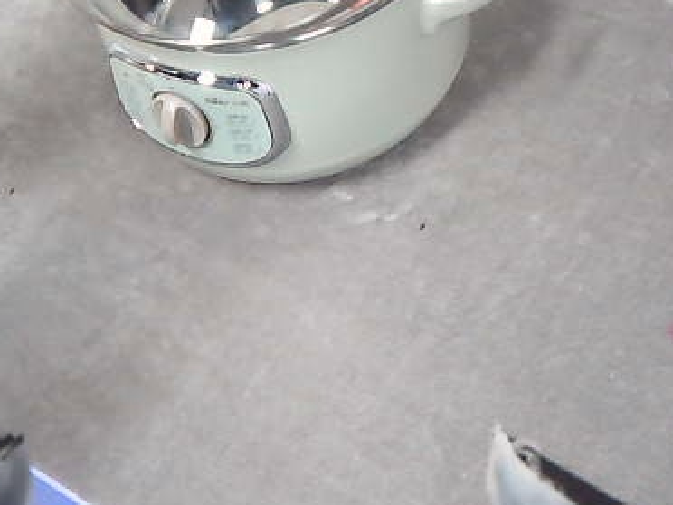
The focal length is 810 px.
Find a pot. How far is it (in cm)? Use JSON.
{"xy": [351, 104], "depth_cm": 47.7}
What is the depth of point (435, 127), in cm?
55.4
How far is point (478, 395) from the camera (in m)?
0.46
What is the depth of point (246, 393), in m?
0.48
